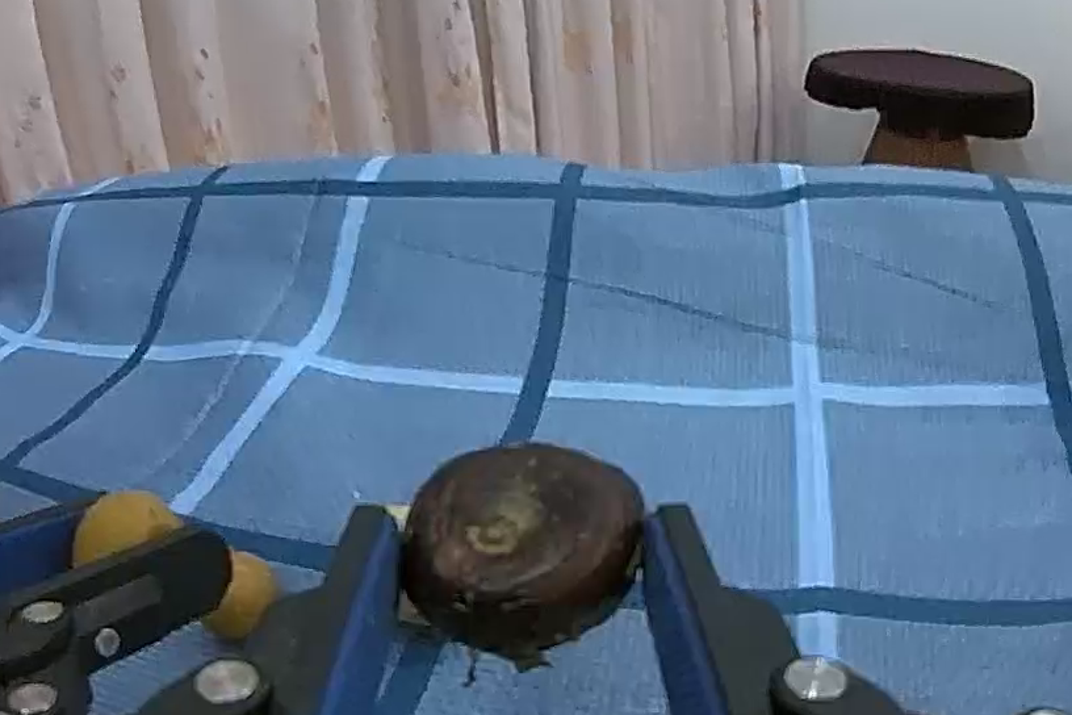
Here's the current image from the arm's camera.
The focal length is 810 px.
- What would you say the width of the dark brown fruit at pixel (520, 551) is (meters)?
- 0.035m.
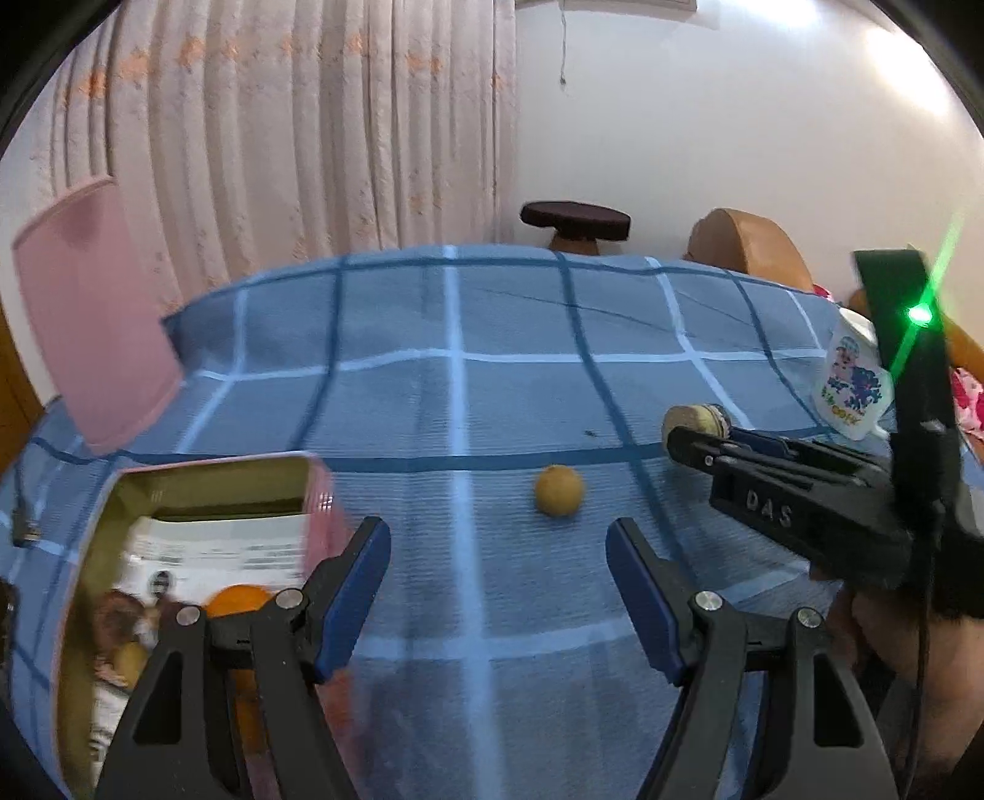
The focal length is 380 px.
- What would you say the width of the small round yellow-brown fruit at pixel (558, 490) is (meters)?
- 0.024m.
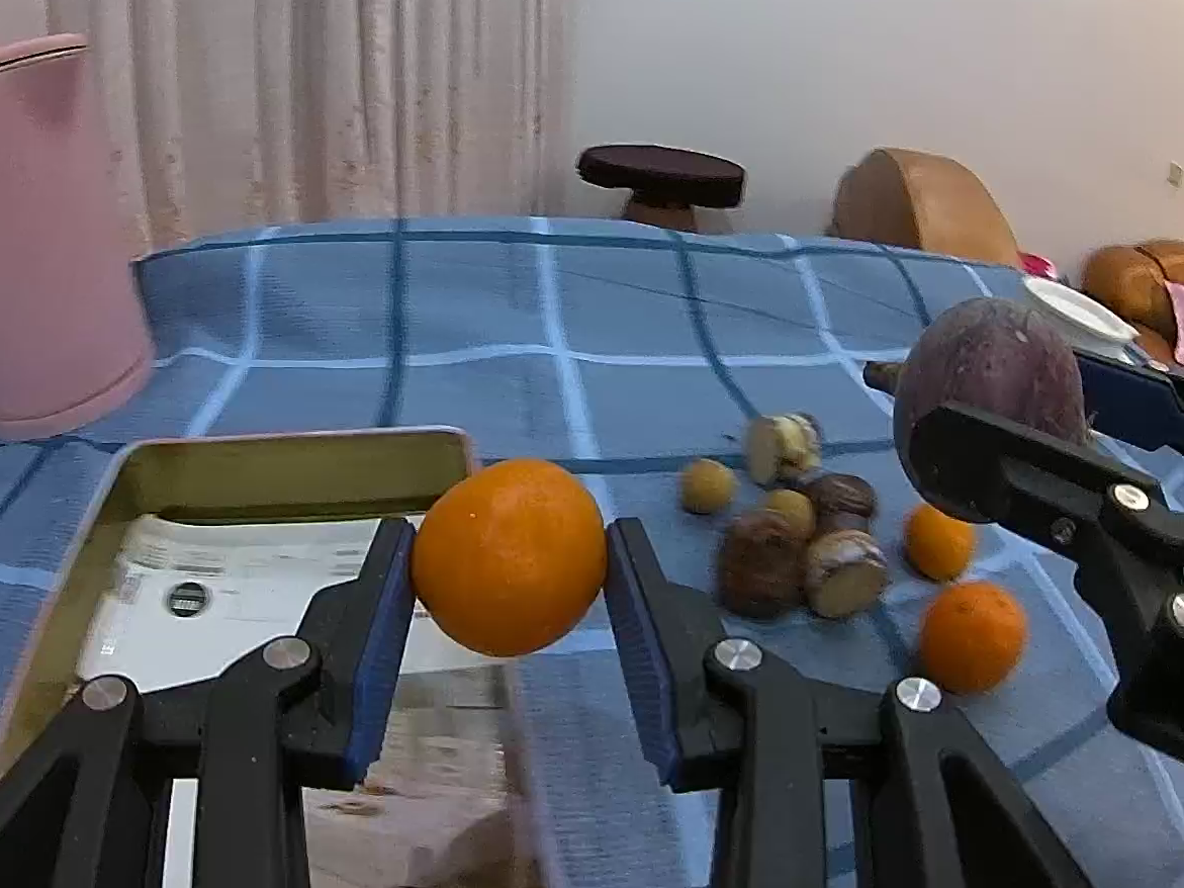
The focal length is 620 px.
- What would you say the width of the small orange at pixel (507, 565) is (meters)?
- 0.036m.
